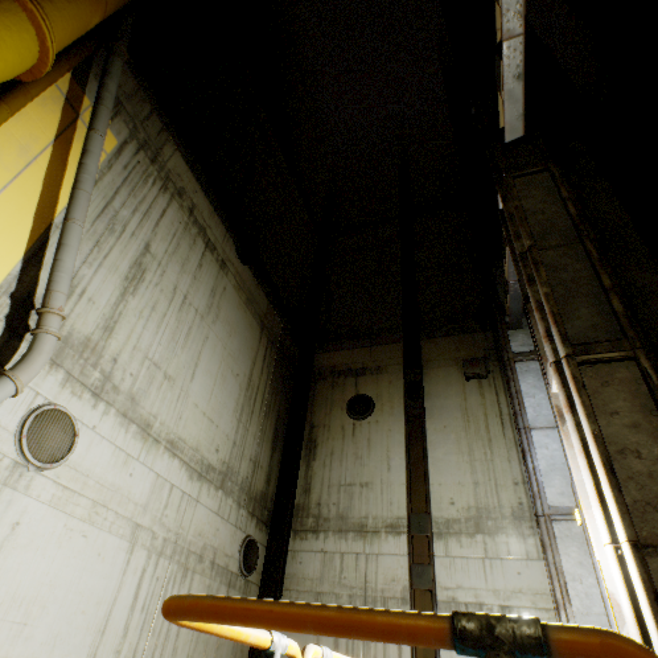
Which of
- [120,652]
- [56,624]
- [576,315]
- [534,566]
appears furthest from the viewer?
[534,566]

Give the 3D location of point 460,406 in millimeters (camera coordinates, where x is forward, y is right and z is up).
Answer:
(11101, 3374, -2033)

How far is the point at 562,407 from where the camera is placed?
395 cm

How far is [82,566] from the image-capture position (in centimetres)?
534

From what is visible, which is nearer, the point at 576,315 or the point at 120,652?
the point at 576,315

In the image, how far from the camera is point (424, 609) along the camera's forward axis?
838 cm

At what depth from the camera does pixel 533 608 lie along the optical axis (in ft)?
26.1

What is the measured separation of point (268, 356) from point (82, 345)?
6.12 meters

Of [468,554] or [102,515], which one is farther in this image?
[468,554]

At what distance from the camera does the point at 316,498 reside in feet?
34.9

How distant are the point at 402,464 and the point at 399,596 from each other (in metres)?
2.87

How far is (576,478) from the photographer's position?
11.6ft

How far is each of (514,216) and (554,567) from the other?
196 inches

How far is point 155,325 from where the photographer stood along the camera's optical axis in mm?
7428

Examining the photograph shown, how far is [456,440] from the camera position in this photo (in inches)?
415

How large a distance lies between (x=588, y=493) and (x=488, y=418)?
25.9 feet

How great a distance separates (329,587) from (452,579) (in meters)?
2.64

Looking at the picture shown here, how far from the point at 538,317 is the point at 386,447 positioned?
751cm

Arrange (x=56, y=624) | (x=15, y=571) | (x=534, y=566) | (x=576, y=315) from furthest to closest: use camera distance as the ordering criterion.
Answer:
(x=534, y=566), (x=56, y=624), (x=15, y=571), (x=576, y=315)

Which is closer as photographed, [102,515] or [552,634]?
[552,634]

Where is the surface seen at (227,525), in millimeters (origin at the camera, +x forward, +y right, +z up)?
(8609, -2128, -4120)

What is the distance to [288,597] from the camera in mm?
9296

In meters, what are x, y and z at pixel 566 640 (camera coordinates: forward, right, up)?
(0.99, 0.55, -0.72)
